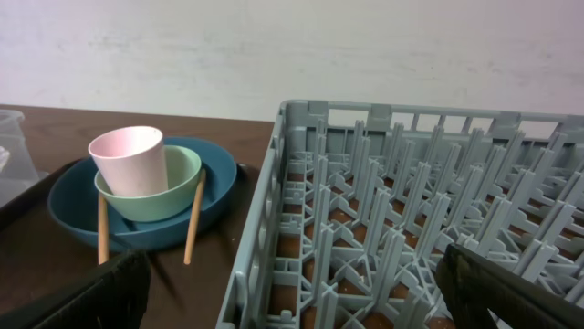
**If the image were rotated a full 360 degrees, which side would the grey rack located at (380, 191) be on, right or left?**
right

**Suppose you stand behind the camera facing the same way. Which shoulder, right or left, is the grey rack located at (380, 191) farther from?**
left

